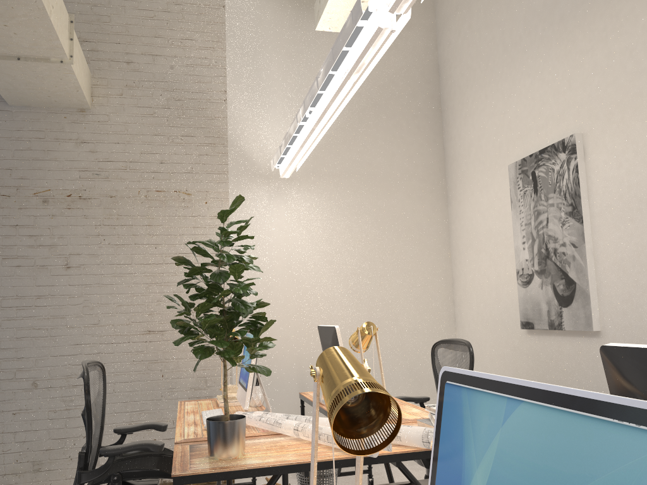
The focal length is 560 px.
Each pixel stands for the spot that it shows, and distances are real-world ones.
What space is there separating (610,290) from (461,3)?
2.92 meters

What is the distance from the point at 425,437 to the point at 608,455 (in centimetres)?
179

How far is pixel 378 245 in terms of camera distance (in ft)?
16.1

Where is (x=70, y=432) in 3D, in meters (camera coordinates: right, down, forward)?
(-1.88, 1.35, 4.16)

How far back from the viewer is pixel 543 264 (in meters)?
3.69

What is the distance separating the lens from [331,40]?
5.05m

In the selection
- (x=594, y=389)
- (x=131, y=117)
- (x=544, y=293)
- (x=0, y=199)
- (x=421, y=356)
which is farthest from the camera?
(x=421, y=356)

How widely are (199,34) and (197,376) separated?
2.86m

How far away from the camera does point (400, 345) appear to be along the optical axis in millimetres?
4852

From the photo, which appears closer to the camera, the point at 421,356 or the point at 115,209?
the point at 115,209

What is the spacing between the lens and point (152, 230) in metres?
4.48

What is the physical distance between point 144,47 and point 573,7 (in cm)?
325

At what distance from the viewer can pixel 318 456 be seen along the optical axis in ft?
7.18

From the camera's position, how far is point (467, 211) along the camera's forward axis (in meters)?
4.76

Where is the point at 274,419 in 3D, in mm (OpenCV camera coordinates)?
(-232, 800, 2660)

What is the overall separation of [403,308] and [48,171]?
310cm

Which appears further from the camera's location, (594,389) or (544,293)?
(544,293)

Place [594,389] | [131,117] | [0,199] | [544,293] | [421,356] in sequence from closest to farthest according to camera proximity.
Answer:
[594,389] < [544,293] < [0,199] < [131,117] < [421,356]

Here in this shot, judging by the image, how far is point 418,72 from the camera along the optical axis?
205 inches

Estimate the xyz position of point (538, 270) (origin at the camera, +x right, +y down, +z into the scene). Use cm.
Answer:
(143, 13, 374)

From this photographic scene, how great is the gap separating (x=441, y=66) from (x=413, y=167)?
3.30 ft

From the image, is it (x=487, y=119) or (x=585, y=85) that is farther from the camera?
(x=487, y=119)

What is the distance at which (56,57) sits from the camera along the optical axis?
11.8 ft
